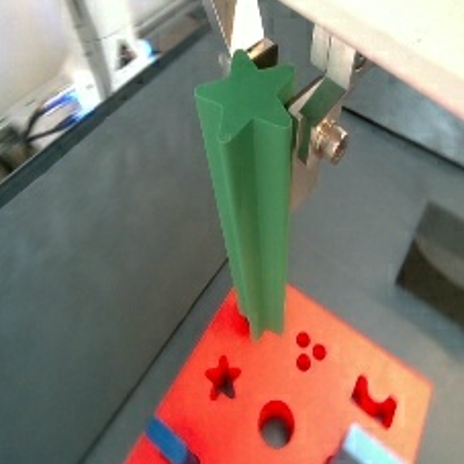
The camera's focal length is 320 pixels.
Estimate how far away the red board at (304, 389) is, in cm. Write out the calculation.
Physical size ≈ 27.2 cm
Edge pixels: (170, 389), (430, 389)
Apparent size = 430 - 170 = 260 px
Distance from the camera = focal length * physical size / apparent size = 320 * 27.2 / 260 = 33.5 cm
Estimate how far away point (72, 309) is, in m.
0.353
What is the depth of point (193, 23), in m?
0.905
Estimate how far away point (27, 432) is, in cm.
32.5
